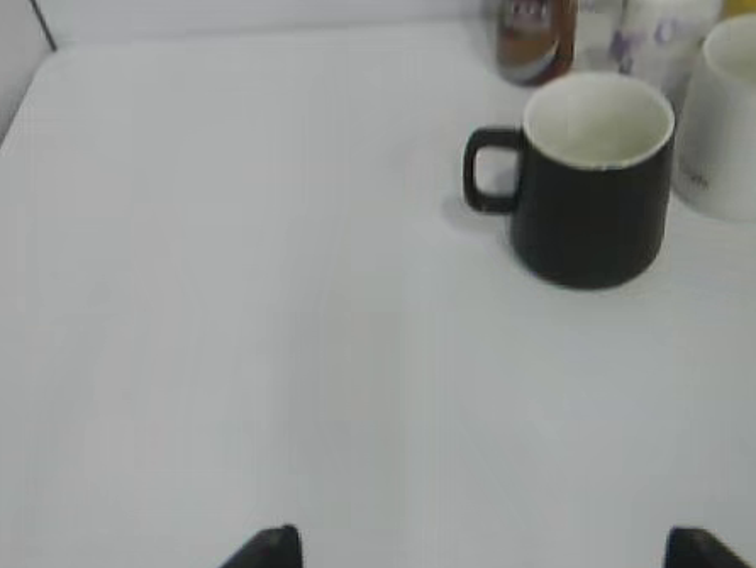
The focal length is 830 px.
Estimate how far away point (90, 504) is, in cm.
39.5
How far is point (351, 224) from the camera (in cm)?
51.8
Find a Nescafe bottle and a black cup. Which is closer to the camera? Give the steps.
Nescafe bottle: pixel (536, 24), depth ≈ 57.1 cm
Black cup: pixel (589, 199), depth ≈ 42.9 cm
Compare the depths: 42.9 < 57.1
Answer: black cup
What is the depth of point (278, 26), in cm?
66.5
